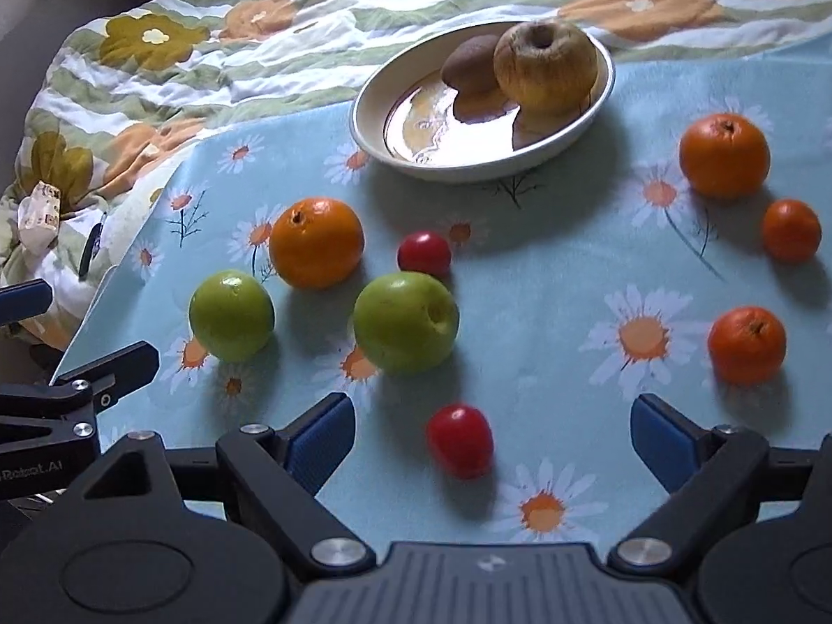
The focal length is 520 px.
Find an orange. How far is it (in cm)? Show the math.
Pixel: (317, 240)
Endpoints: (316, 197), (316, 288)
Span in the image = 288 - 197 = 91 px
Physical span ≈ 5.6 cm
Depth = focal length · physical span / span in the image = 520 · 5.6 / 91 = 32.0 cm
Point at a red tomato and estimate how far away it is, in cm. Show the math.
Pixel: (461, 439)
Endpoints: (449, 405), (473, 478)
Span in the image = √((473 - 449)² + (478 - 405)²) = 77 px
Physical span ≈ 3.6 cm
Depth = focal length · physical span / span in the image = 520 · 3.6 / 77 = 24.3 cm
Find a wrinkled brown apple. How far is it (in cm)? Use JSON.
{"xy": [546, 64], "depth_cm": 32.3}
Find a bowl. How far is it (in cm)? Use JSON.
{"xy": [414, 123], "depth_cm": 40.0}
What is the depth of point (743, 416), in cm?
22.4
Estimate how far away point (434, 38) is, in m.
0.431
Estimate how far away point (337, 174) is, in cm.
39.6
